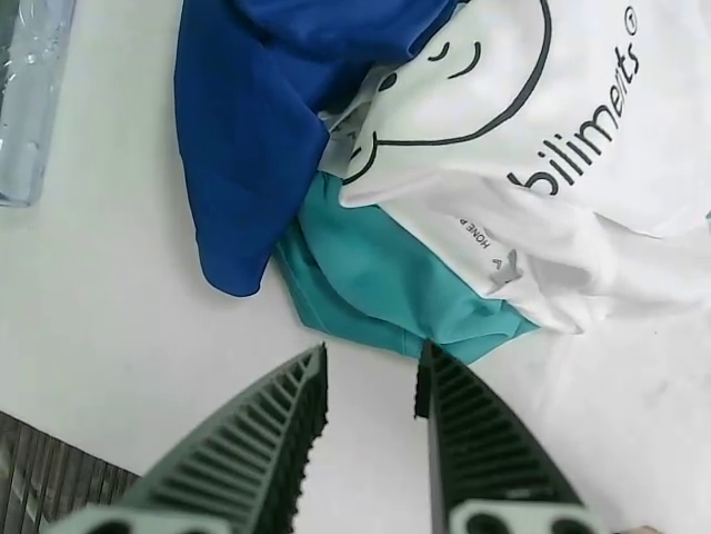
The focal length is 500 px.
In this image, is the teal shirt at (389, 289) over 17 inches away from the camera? No.
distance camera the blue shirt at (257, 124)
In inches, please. 9.5
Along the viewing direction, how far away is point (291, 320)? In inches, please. 12.0
